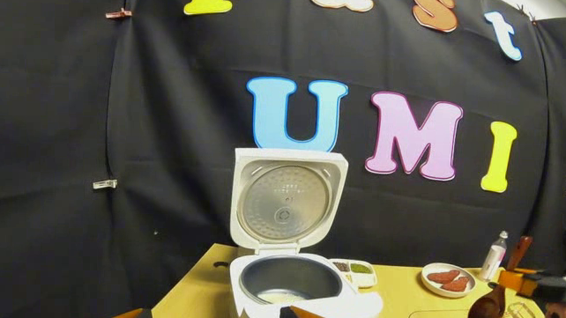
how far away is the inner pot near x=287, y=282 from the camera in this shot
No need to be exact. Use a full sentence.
The estimated depth of the inner pot near x=287, y=282 from the camera is 0.60 m.
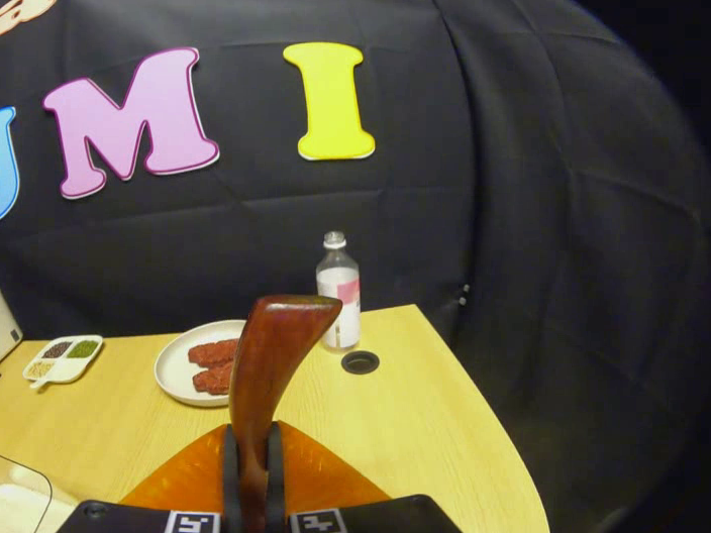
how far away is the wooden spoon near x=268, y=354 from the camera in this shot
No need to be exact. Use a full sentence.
The estimated depth of the wooden spoon near x=268, y=354 from the camera is 0.10 m.
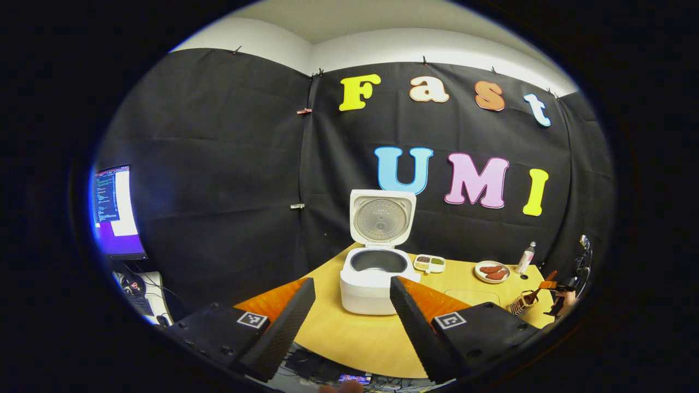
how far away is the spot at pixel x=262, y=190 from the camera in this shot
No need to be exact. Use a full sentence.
The estimated depth of the spot at pixel x=262, y=190 from the camera is 0.91 m.
